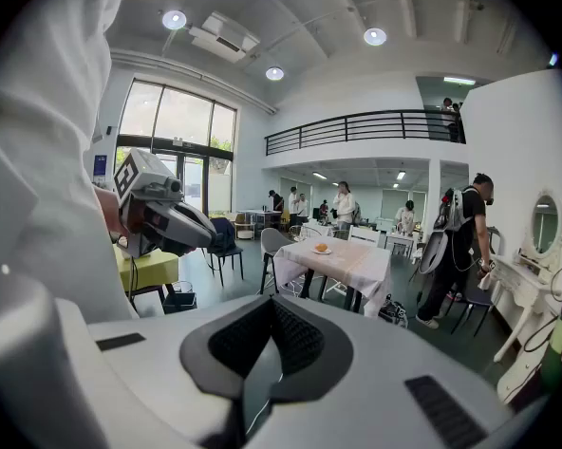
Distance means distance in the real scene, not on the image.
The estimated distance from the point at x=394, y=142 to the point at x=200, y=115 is 5.6m.
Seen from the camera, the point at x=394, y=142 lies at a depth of 2.7m.
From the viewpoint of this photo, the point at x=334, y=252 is 1.0m away.
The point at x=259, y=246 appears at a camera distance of 3.5m.
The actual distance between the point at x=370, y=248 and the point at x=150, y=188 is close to 1.4m.
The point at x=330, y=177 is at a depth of 6.3m.
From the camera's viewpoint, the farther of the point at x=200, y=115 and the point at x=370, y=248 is the point at x=200, y=115.
